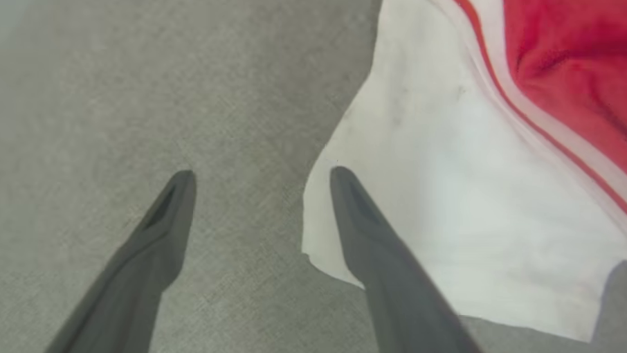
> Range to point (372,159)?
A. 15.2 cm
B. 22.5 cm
A
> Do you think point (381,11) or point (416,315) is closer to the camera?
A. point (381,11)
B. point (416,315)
B
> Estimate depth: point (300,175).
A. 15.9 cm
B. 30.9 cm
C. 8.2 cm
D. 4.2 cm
A
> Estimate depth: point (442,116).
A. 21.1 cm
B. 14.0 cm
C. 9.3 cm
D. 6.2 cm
B
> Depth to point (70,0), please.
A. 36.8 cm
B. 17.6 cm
B
